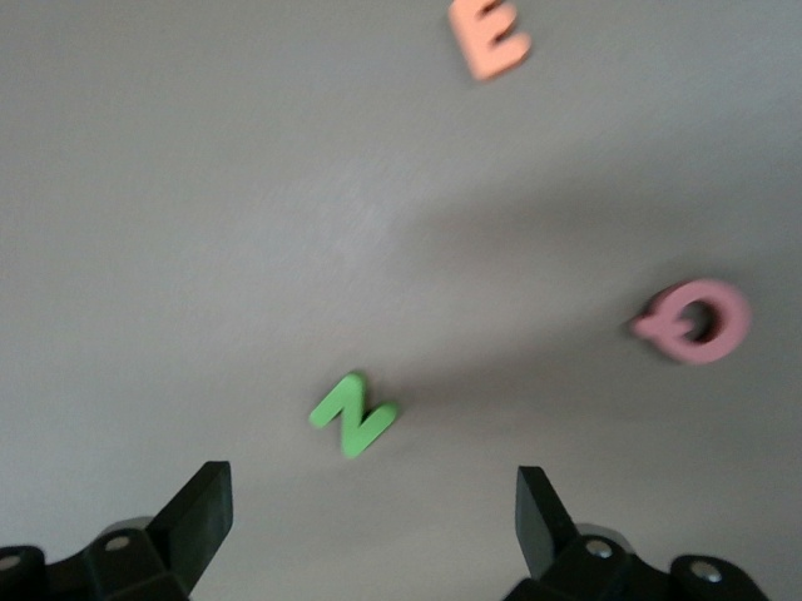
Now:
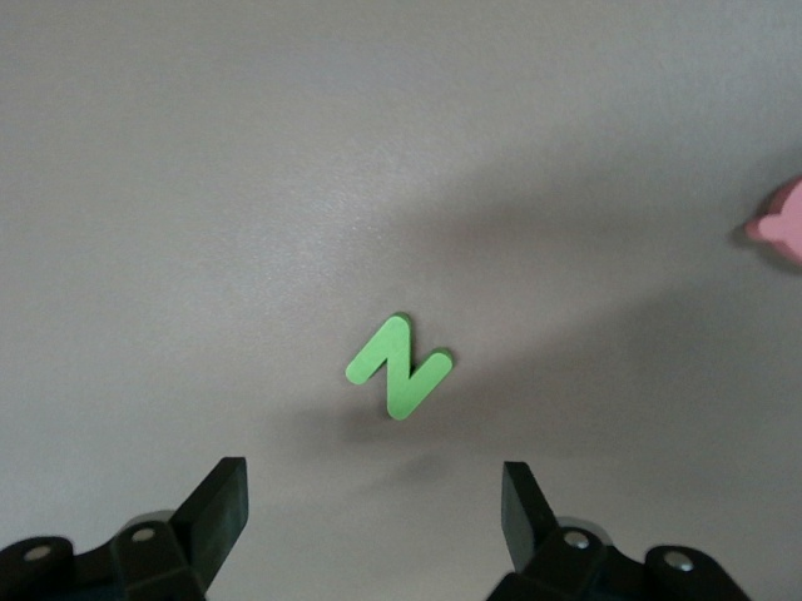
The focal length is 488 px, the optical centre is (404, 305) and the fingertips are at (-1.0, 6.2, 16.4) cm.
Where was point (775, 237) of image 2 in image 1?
[651, 333]
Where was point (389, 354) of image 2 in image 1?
[344, 406]
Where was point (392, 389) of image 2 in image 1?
[346, 434]
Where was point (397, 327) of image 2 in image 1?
[353, 383]
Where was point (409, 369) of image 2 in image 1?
[360, 418]
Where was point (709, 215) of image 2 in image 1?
[603, 311]
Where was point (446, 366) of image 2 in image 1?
[390, 417]
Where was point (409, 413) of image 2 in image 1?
[359, 452]
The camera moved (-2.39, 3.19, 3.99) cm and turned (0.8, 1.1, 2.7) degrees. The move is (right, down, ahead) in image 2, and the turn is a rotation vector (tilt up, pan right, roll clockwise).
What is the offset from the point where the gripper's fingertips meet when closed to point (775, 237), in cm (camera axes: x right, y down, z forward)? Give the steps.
In image 1: (651, 333)
Lens distortion: small
Corrected for the turn = (651, 333) rotated by (-0.8, -1.1, -2.7) degrees = (641, 328)
Parallax in x = 641 - 775 = -134 px
Pixels from centre = 641 - 404 = 237 px
Depth = (focal length · move right - pixels from centre · move ahead) / parallax = (488 · (-2.39) - 237 · 3.99) / (-134) = (-1166.32 - 945.63) / (-134) = -2111.95 / (-134) = 15.8 cm
Right of the camera ≈ 12.2 cm
Down from the camera ≈ -2.3 cm
From the fingertips = (right, down, depth) - fingertips = (12.2, -2.3, 15.8) - (-1.0, 6.2, 16.4) = (13.2, -8.5, -0.6) cm
Between the fingers? no
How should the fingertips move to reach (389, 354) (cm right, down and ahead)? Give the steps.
In image 1: (344, 406)
Lens distortion: small
Corrected for the turn = (344, 406) rotated by (-0.8, -1.1, -2.7) degrees = (339, 416)
Parallax in y = 416 - 354 = 62 px
Pixels from centre = 416 - 305 = 111 px
Depth = (focal length · move down - pixels from centre · move ahead) / parallax = (488 · 3.19 - 111 · 3.99) / 62 = (1556.72 - 442.89) / 62 = 1113.83 / 62 = 18.0 cm
Right of the camera = (x - centre x) · depth / focal length = (389 - 404) · 18.0 / 488 = -0.6 cm
Down from the camera = (y - centre y) · depth / focal length = (354 - 305) · 18.0 / 488 = 1.8 cm
From the fingertips = (right, down, depth) - fingertips = (-0.6, 1.8, 18.0) - (-1.0, 6.2, 16.4) = (0.4, -4.4, 1.6) cm
Between the fingers? no
